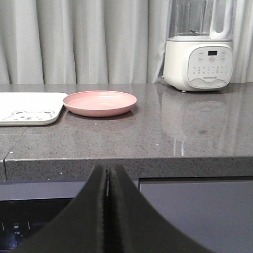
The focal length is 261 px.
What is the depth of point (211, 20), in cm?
85.9
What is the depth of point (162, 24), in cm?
99.0
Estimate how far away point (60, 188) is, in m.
0.470
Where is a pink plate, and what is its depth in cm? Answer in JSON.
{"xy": [100, 102], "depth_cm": 74.3}
